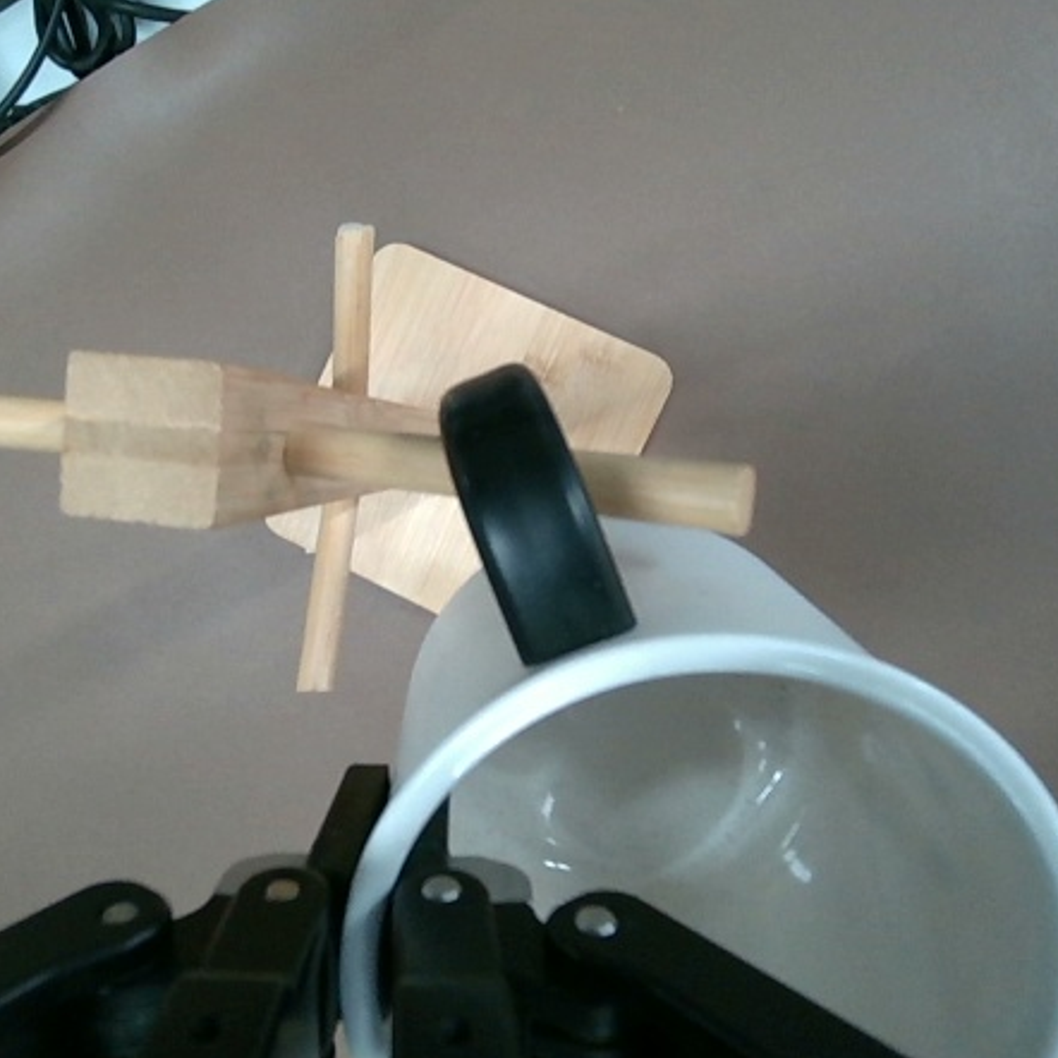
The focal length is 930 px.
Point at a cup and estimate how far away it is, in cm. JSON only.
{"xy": [719, 764], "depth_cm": 19.9}
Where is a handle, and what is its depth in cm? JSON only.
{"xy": [532, 525], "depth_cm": 11.4}
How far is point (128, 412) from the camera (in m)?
0.139
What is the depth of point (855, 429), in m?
0.441
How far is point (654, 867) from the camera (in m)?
0.199
